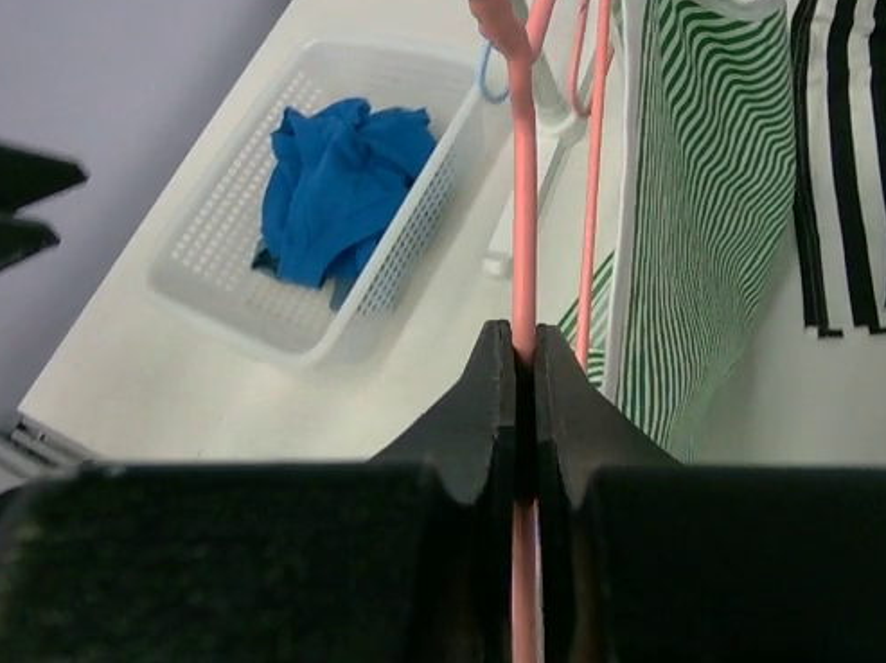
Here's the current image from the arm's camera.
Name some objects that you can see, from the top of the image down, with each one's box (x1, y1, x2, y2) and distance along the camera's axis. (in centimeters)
- white plastic basket: [149, 38, 485, 365], 73.4 cm
- blue cloth: [253, 99, 435, 289], 65.3 cm

